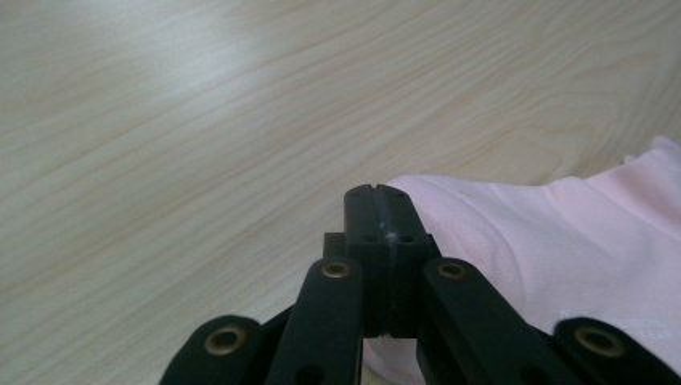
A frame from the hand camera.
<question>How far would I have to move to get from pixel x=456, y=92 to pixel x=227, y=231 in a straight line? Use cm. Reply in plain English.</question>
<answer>Close to 13.7 centimetres.</answer>
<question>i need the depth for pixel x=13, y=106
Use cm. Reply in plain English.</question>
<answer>Around 16.2 centimetres.</answer>
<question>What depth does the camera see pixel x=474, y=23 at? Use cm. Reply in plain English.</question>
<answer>The camera is 22.0 centimetres from pixel x=474, y=23.</answer>
